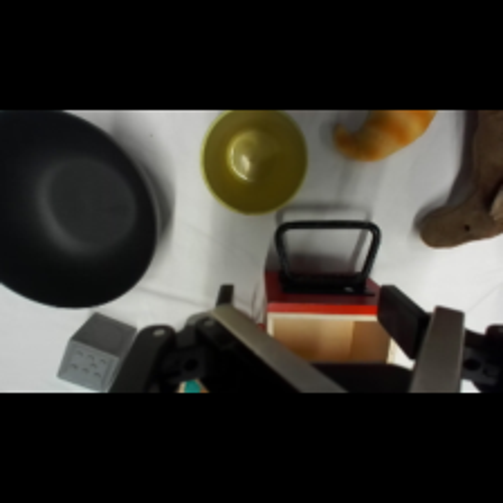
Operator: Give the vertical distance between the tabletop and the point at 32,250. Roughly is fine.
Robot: Its height is 23 millimetres.
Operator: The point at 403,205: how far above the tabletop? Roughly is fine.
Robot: It's 0 millimetres up.
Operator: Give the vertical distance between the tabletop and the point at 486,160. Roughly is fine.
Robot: It's 33 millimetres up.
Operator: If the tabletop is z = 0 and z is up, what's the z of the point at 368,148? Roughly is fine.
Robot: Its height is 19 millimetres.
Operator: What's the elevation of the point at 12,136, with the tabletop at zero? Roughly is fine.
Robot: It's 33 millimetres up.
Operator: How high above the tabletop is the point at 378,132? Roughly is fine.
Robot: Its height is 23 millimetres.
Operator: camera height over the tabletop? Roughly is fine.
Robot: It's 293 millimetres up.
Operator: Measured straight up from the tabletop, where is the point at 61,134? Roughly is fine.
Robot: It's 20 millimetres up.
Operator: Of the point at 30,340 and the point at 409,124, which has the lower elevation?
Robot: The point at 30,340 is lower.
